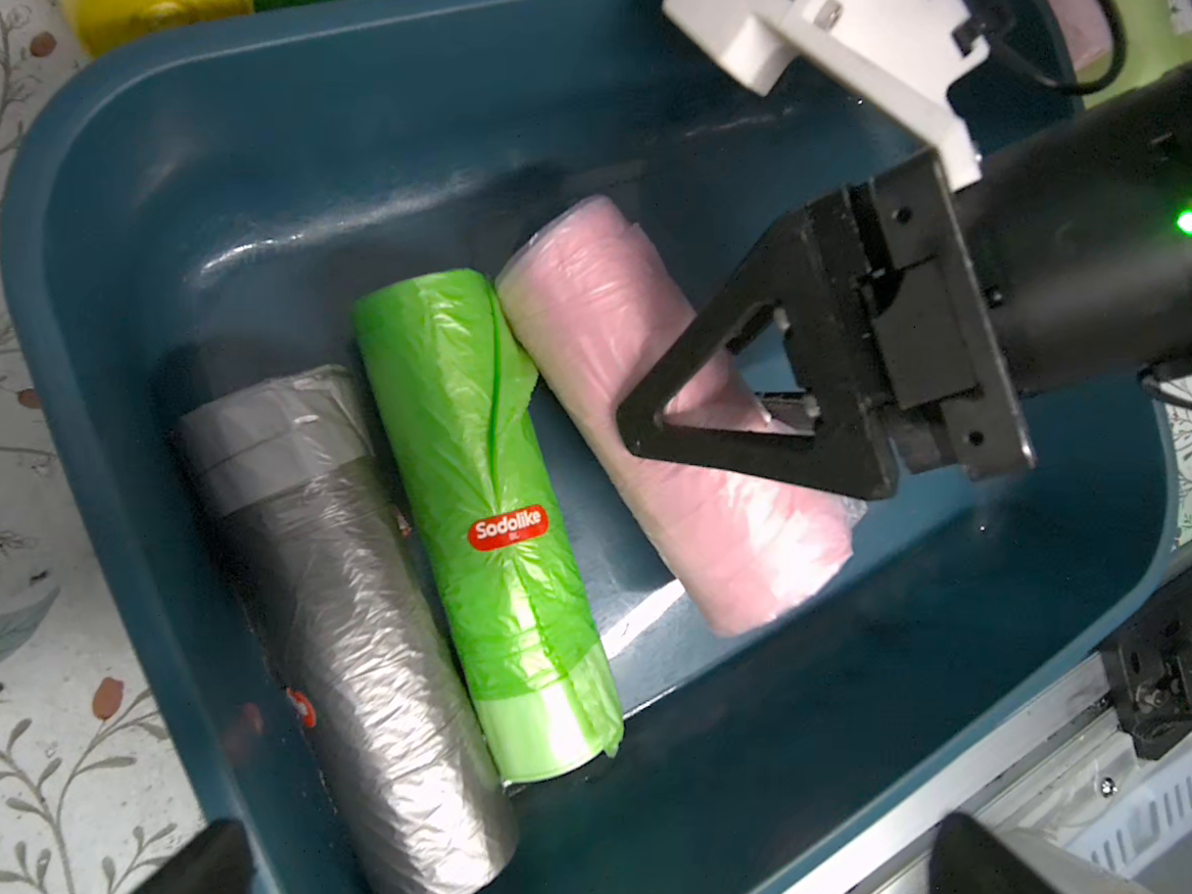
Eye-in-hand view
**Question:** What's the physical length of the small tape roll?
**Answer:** small tape roll not visible

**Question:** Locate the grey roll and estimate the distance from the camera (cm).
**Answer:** (348, 615), 19 cm

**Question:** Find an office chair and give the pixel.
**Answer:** no office chair in this image

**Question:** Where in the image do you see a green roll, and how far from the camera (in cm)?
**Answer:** (496, 508), 20 cm

